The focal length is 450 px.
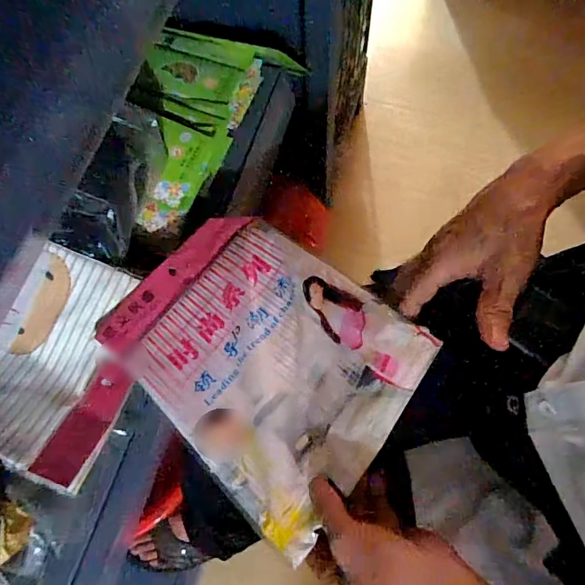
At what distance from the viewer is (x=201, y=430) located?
17.01 inches

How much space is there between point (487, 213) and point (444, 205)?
3.192 feet

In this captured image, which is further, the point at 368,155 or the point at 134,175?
the point at 368,155

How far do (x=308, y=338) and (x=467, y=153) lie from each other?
1031 mm

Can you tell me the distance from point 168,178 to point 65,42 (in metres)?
0.182

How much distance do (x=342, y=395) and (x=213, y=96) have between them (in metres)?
0.482

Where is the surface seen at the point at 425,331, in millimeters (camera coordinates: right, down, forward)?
(103, 30, 352)

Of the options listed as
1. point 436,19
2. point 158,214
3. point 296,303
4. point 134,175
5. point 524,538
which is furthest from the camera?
point 436,19

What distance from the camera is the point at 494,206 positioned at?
1.074 feet

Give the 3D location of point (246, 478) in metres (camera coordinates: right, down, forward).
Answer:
(-0.041, 0.166, 0.403)

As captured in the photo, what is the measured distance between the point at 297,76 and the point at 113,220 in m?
0.427

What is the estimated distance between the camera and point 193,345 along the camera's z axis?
485 mm

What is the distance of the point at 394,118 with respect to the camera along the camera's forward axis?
4.068 feet

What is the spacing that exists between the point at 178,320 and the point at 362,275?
0.838 meters

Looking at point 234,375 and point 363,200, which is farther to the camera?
point 363,200

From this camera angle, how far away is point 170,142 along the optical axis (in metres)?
0.588

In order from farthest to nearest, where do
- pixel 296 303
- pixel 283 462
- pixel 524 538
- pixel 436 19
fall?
1. pixel 436 19
2. pixel 296 303
3. pixel 283 462
4. pixel 524 538

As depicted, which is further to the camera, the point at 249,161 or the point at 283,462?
the point at 249,161

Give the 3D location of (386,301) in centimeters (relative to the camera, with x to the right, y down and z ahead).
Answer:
(7.7, 0.8, 37.3)

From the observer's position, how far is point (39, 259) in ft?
1.531

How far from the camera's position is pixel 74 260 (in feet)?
1.581

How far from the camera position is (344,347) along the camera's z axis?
15.49 inches

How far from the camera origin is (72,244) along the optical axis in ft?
1.581
